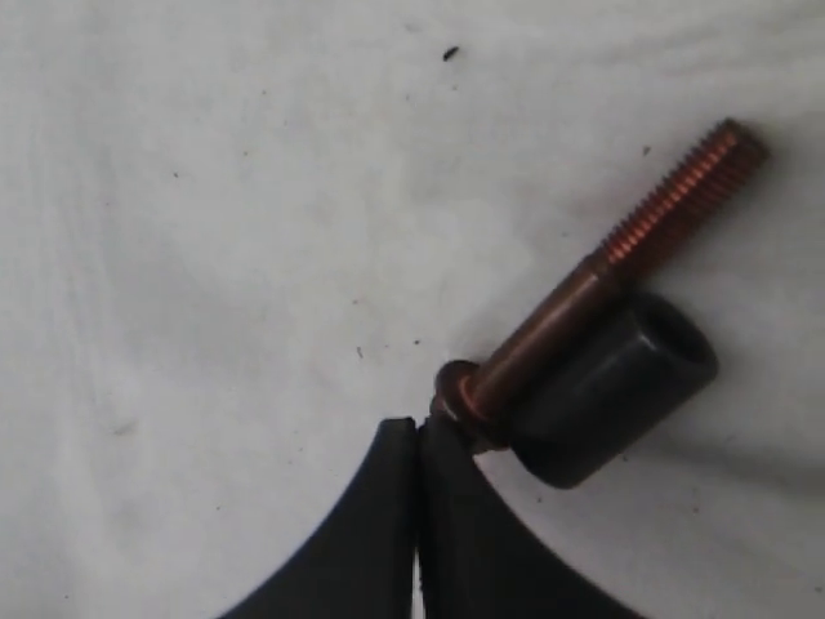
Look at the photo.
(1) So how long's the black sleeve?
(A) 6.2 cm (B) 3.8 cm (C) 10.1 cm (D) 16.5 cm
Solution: (B)
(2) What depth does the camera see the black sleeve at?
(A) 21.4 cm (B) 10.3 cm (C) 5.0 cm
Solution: (B)
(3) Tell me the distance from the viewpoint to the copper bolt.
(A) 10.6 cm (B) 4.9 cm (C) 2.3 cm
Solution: (A)
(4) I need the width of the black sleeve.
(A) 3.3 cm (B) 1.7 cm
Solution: (B)
